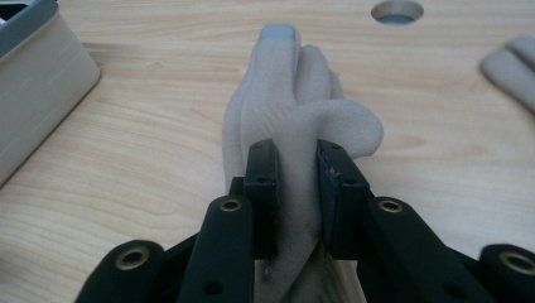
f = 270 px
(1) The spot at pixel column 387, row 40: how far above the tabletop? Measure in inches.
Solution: 0 in
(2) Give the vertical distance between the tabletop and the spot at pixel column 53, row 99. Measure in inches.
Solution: 1 in
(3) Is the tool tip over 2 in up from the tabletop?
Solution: Yep
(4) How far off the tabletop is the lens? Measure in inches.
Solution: 7 in
